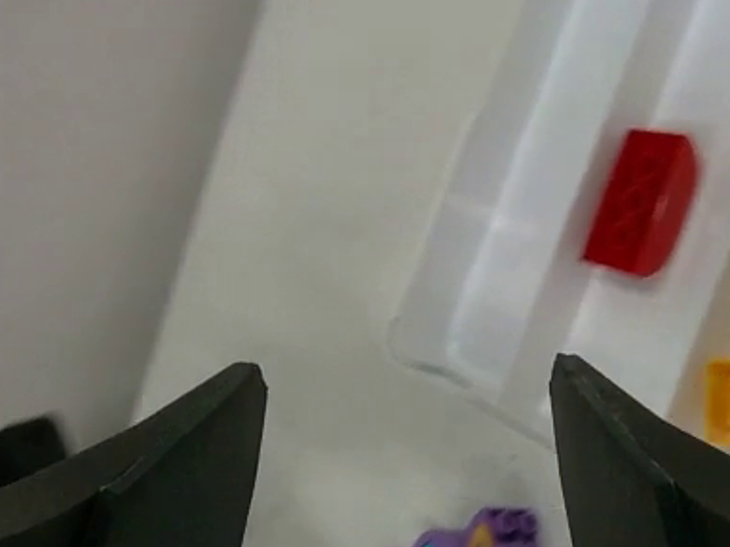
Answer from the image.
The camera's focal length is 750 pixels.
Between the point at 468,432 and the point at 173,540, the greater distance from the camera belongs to the point at 468,432.
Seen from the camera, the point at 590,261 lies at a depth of 32.2 centimeters.
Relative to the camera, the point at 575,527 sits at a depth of 12.5 centimeters.
